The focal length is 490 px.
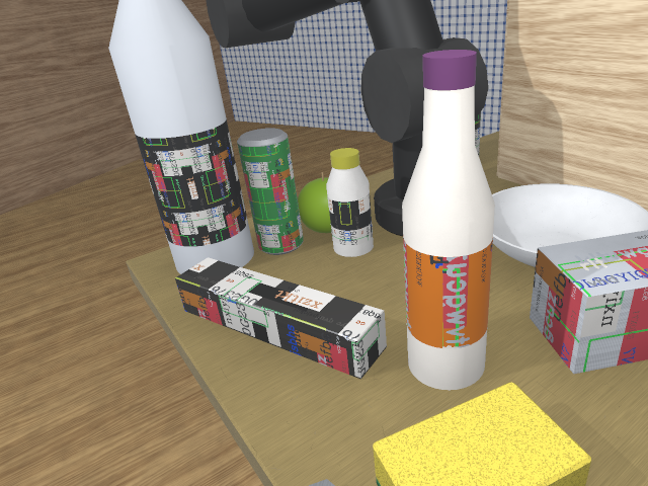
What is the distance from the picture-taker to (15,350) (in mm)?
1683

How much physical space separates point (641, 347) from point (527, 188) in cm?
25.3

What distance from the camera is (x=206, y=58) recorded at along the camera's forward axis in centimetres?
45.7

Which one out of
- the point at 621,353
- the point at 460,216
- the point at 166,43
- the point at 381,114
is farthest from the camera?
the point at 381,114

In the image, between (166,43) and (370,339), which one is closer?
(370,339)

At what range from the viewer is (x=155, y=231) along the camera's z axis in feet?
7.798

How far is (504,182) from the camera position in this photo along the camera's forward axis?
0.673 metres

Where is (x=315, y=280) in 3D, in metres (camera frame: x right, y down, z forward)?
(-0.008, 0.039, 0.508)

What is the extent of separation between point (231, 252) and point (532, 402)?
34.3cm

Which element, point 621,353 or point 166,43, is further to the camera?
point 166,43

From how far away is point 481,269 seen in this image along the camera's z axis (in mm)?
311

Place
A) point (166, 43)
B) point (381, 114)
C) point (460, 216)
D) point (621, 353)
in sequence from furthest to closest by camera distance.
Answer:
point (381, 114) → point (166, 43) → point (621, 353) → point (460, 216)

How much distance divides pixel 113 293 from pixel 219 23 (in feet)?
4.757

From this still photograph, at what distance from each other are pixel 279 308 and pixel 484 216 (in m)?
0.188

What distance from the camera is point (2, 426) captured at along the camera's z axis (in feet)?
4.559

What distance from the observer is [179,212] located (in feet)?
1.641

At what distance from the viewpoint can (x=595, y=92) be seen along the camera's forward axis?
53.0cm

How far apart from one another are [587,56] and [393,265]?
321 mm

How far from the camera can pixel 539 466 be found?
25.4cm

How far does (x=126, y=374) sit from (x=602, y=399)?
1447 mm

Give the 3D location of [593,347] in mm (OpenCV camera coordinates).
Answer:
(196, 76, 342)

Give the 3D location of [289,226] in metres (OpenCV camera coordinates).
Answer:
(-0.038, -0.018, 0.548)
